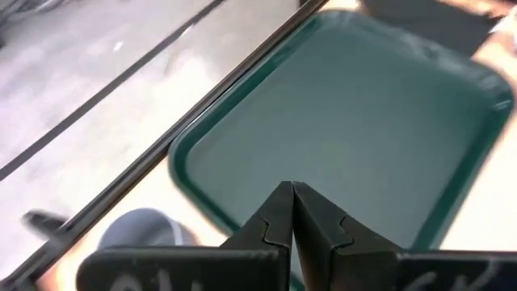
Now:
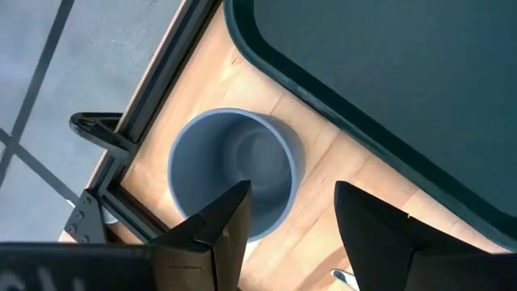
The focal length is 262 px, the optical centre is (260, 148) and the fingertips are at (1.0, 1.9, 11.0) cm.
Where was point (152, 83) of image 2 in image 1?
[101, 198]
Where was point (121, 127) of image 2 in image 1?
[66, 224]
